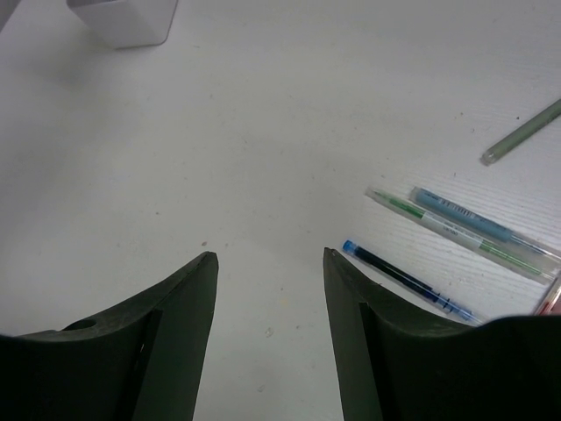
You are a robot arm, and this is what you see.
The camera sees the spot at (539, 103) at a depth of 29.2 centimeters.
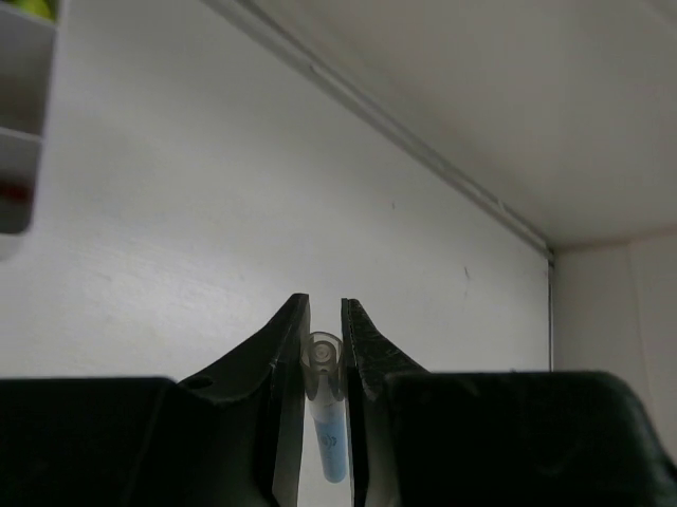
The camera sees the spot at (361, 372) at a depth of 7.9 centimeters.
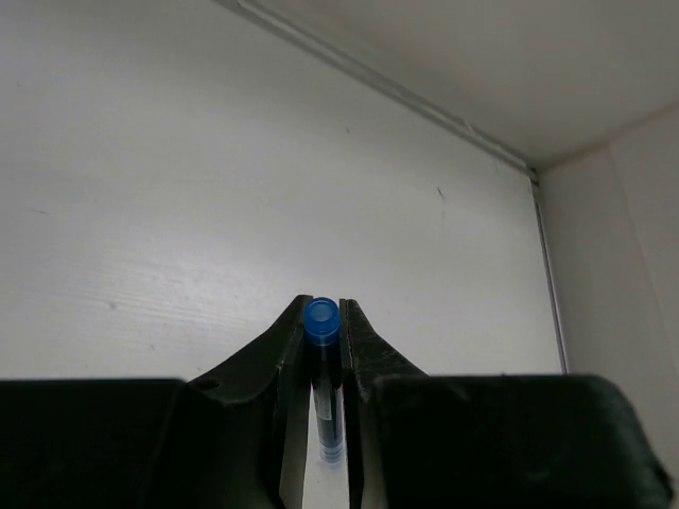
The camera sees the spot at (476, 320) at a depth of 55.4 centimeters.
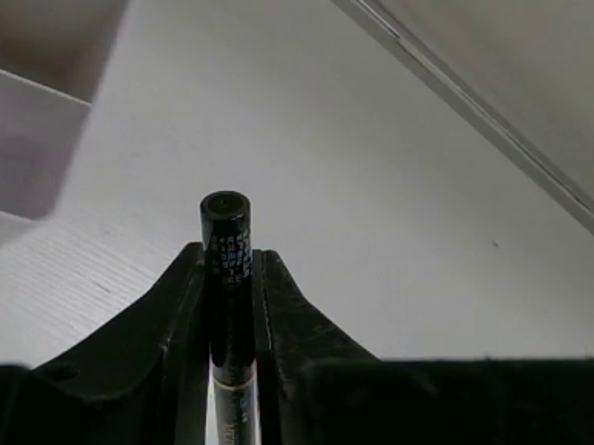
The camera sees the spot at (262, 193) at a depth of 38.4 centimeters.
